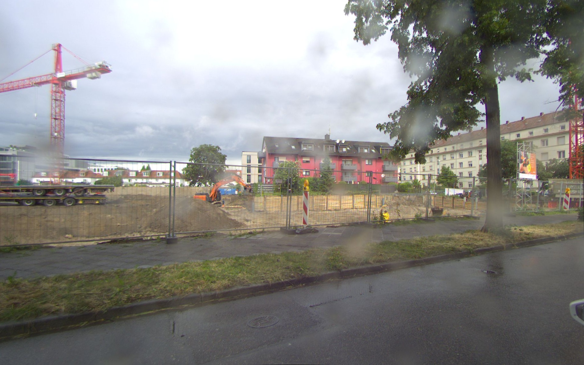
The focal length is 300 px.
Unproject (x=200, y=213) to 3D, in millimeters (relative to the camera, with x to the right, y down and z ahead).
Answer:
(-9140, 2652, 29266)

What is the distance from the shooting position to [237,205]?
177 feet

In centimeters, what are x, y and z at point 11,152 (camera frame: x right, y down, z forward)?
(-571, -62, 605)

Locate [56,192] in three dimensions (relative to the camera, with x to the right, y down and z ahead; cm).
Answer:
(-2122, 65, 2669)

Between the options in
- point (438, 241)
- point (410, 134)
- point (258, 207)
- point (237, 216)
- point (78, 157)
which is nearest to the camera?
point (78, 157)

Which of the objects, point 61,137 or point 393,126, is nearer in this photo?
point 393,126

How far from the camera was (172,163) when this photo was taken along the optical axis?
767 cm

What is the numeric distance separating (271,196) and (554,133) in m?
65.8

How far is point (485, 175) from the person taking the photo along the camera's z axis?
9.60 m

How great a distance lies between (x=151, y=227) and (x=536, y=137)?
3306 inches

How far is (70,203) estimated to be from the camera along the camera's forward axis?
86.1 feet

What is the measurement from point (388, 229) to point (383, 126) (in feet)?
10.9

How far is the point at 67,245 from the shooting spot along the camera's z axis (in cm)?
2032

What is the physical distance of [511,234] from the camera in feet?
29.7

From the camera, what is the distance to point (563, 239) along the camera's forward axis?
9512mm

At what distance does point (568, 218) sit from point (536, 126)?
244ft

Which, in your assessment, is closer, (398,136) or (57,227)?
(398,136)

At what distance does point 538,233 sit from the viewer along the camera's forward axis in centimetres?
985

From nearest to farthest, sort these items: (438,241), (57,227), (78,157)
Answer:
(78,157)
(438,241)
(57,227)

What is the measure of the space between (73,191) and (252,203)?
22.9m

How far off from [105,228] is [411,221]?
25072 mm

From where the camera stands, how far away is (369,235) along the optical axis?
28.0 feet

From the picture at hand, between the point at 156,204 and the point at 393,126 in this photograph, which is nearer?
the point at 393,126
